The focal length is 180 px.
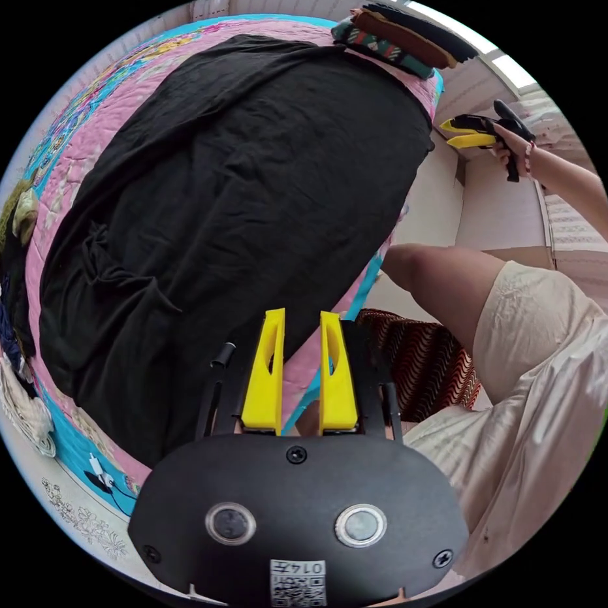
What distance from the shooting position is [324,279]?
0.730 ft

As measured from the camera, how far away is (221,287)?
0.641ft

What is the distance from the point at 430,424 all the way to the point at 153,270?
479 millimetres

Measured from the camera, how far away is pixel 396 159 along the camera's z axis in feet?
0.79

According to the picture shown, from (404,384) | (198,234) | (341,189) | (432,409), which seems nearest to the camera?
(198,234)

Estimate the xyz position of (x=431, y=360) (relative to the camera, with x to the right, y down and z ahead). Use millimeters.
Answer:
(313, 137, 372)

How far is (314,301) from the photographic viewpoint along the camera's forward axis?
0.22 meters

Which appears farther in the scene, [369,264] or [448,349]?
[448,349]

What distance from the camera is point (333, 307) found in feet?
0.74

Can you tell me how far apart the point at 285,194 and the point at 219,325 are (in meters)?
0.18

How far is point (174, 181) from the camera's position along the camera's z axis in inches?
7.18

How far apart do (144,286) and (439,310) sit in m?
0.49

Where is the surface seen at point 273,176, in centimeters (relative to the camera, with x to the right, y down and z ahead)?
(-3.9, -16.4, 20.1)

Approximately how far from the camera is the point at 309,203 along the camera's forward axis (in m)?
0.21

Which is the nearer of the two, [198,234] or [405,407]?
[198,234]

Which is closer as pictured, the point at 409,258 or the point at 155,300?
the point at 155,300

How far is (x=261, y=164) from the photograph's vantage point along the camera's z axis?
197 mm

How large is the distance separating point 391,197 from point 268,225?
0.651ft

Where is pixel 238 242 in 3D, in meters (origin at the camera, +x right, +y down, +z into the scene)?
(-0.075, -0.070, 0.195)

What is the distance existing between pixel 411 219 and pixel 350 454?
1.25 m

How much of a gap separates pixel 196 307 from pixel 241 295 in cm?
5.5

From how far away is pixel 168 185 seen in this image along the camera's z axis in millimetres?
180

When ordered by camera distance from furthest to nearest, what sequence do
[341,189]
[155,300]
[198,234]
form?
[341,189]
[198,234]
[155,300]
